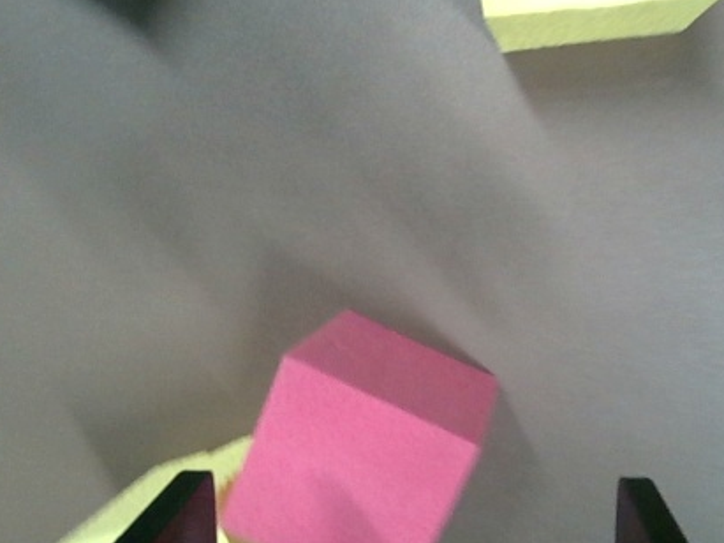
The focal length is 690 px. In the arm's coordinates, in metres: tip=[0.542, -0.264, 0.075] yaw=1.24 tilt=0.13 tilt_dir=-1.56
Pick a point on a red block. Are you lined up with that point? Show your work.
Red block: pixel (360, 450)
Where the gripper would land: (433, 468)
Error right in the picture ≈ -0.020 m
Error up in the picture ≈ 0.005 m
Picture right, in the arm's axes = (cos(yaw), sin(yaw)) = (cos(1.24), sin(1.24)) = (0.325, 0.946)
Picture up, in the arm's axes = (-sin(yaw), cos(yaw)) = (-0.946, 0.325)
Move = error right × picture right + error up × picture up = -0.020 × (0.325, 0.946) + 0.005 × (-0.946, 0.325) = (-0.011, -0.017) m
New position = tip + move = (0.542, -0.264) + (-0.011, -0.017) = (0.531, -0.281) m
Distance to move = √((-0.011)² + (-0.017)²) = 0.02025 m
Lined up (within 0.02 m)? 0.02025 ≥ 0.02, so no
